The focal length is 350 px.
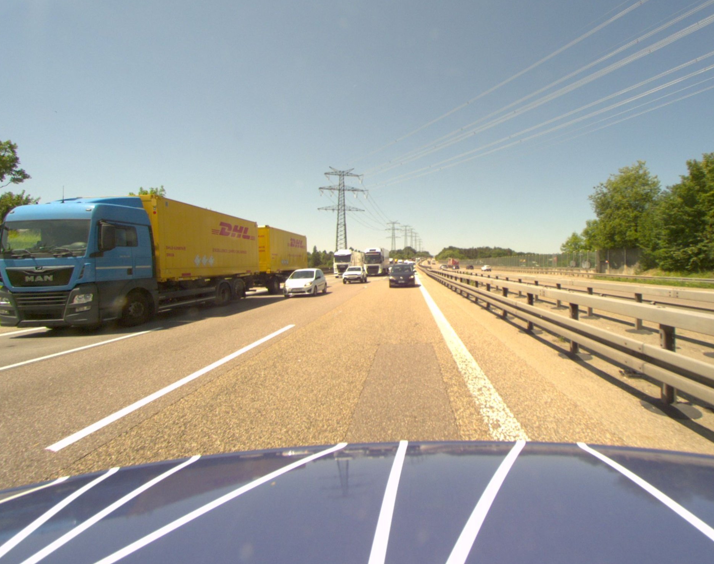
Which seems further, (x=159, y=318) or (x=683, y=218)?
(x=683, y=218)

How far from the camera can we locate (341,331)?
9036mm

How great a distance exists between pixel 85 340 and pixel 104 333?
931 mm

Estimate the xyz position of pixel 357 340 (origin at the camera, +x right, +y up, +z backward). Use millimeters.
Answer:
(90, -1305, -7832)

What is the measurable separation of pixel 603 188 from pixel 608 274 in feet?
39.6

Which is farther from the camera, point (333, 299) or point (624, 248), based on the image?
point (624, 248)

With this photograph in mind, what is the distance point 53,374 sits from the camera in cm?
669

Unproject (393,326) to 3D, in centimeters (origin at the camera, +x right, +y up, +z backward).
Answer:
(109, -119, -941)

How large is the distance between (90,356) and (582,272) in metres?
49.6

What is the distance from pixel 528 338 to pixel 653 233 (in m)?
37.8

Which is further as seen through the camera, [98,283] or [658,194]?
[658,194]

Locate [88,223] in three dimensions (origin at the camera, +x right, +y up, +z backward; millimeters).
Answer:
(-6560, 1480, -9657)

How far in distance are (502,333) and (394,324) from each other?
298 cm

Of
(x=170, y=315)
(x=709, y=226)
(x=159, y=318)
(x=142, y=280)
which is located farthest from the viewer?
(x=709, y=226)

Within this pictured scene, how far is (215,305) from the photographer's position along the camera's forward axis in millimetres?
15280

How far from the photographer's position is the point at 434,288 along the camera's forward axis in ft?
72.2

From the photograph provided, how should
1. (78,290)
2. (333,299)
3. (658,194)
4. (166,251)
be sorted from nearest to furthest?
1. (78,290)
2. (166,251)
3. (333,299)
4. (658,194)

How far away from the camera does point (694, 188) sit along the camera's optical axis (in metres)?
27.1

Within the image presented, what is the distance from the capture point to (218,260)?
15230 millimetres

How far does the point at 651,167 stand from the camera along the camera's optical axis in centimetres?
3727

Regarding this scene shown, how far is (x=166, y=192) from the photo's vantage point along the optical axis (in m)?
26.8

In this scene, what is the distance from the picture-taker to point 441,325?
9130mm

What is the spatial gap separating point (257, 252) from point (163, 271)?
7068mm
